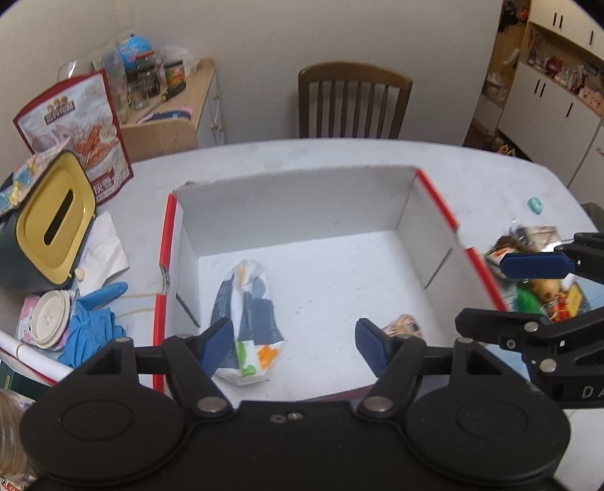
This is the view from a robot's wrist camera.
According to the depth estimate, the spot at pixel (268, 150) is 19.4 inches from the camera.
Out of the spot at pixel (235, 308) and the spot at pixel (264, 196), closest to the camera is the spot at pixel (235, 308).
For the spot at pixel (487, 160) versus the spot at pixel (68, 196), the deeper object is the spot at pixel (487, 160).
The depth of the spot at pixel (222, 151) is 19.3 inches.
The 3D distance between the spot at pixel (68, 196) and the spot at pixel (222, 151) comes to 11.5 inches.
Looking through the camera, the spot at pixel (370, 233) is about 14.6 inches away.
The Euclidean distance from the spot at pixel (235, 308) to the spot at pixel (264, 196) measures 4.9 inches.
